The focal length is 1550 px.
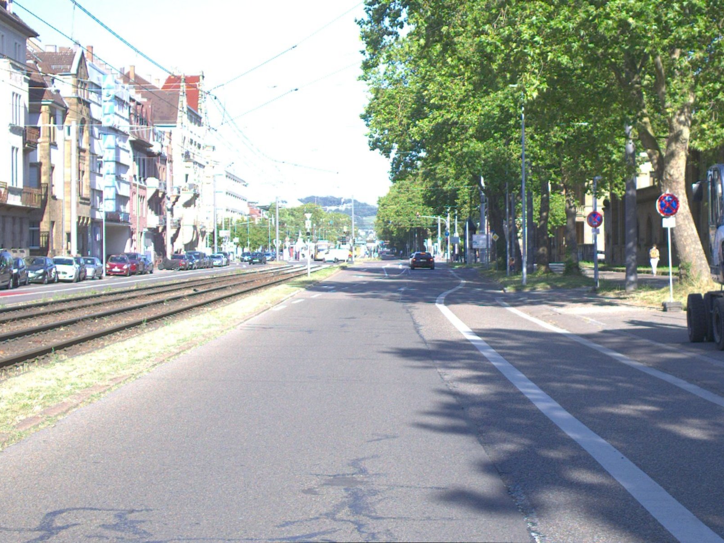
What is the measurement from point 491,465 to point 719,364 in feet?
35.7

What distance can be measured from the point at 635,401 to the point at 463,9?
32.1 m

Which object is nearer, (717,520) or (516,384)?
(717,520)

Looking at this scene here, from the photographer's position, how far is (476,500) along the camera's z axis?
375 inches

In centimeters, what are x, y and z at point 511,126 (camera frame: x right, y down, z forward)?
(670, -645, 6932)

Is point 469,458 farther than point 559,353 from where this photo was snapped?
No

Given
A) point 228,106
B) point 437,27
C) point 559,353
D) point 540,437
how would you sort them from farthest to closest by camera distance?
point 228,106 → point 437,27 → point 559,353 → point 540,437

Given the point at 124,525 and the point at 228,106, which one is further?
the point at 228,106

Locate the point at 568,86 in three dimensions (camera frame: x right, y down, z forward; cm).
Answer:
(549, -491, 4127)

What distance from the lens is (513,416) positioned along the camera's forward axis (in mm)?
14604

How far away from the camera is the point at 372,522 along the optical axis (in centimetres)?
885

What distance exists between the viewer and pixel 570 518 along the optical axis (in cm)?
890

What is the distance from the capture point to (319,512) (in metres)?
9.11

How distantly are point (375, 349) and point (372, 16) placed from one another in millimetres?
21091

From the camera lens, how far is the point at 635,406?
15867mm

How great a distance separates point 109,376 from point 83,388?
143 centimetres

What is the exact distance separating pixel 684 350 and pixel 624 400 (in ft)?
26.7

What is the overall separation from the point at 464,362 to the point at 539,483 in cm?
1122

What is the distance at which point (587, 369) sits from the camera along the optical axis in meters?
20.9

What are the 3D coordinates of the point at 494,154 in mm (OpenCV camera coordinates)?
(5919, -5174, 68991)

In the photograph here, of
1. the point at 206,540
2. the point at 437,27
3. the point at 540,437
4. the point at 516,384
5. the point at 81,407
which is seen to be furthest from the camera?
the point at 437,27

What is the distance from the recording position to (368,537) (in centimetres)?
829

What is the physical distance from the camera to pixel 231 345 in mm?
24017
